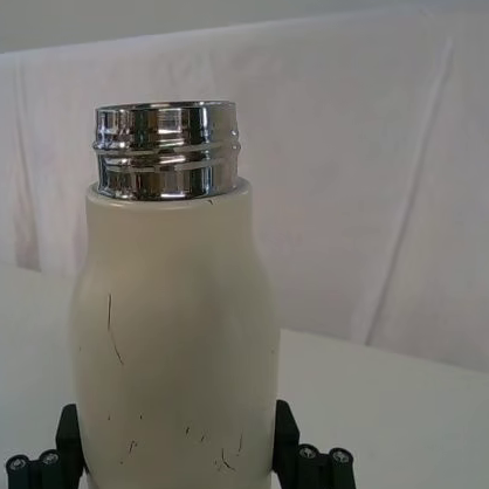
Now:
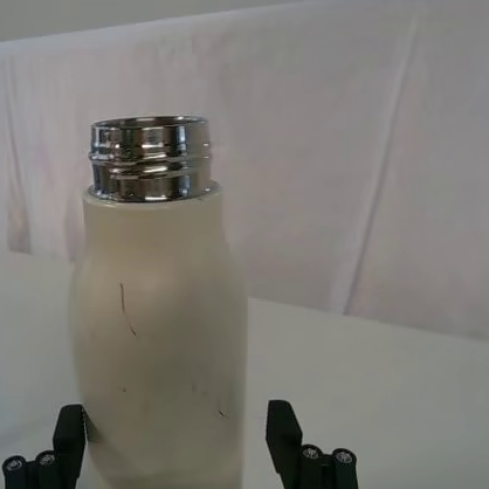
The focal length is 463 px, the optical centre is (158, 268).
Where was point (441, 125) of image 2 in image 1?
[479, 148]
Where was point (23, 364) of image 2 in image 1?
[29, 397]
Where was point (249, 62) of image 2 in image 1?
[271, 77]
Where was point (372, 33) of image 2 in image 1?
[405, 49]
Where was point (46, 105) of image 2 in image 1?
[56, 118]
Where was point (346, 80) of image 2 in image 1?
[376, 98]
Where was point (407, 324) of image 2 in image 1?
[436, 356]
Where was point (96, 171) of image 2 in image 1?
moved
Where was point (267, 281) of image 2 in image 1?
[285, 306]
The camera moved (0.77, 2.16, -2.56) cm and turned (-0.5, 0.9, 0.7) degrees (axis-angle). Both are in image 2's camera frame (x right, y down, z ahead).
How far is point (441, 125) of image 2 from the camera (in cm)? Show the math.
In image 1: (479, 148)
Lens distortion: small
Corrected for the turn = (479, 148) rotated by (0.5, -0.9, -0.7) degrees = (468, 141)
Shift in x = 468 - 441 = 27 px
Pixels from centre = 468 - 158 = 310 px
Depth = (focal length * move right - pixels from centre * move ahead) / shift = (463 * 0.77 - 310 * (-2.56)) / 27 = (356.51 - (-793.6)) / 27 = 1150.11 / 27 = 42.6 cm
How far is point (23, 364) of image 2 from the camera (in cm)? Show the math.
In image 1: (29, 397)
Lens distortion: small
Corrected for the turn = (29, 397) rotated by (0.5, -0.9, -0.7) degrees = (23, 395)
Shift in y = 395 - 364 = 31 px
Pixels from centre = 395 - 268 = 127 px
Depth = (focal length * move down - pixels from centre * move ahead) / shift = (463 * 2.16 - 127 * (-2.56)) / 31 = (1000.08 - (-325.12)) / 31 = 1325.2 / 31 = 42.7 cm
